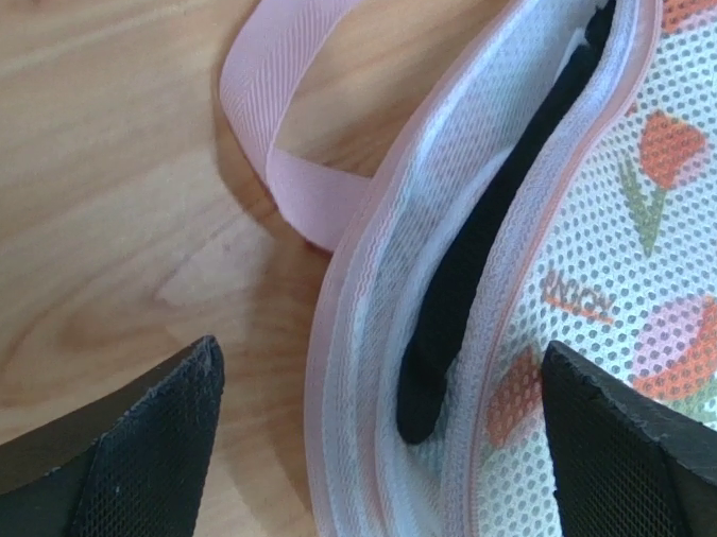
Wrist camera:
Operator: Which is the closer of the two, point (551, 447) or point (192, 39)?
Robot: point (551, 447)
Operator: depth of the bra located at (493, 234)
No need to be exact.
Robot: 7 inches
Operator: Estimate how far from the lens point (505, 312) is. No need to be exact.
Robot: 6 inches
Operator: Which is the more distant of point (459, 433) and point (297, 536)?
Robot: point (297, 536)
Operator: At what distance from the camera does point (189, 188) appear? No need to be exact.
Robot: 6 inches
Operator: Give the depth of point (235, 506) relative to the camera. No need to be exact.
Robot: 7 inches
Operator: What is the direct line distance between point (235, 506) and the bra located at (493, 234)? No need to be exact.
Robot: 4 inches
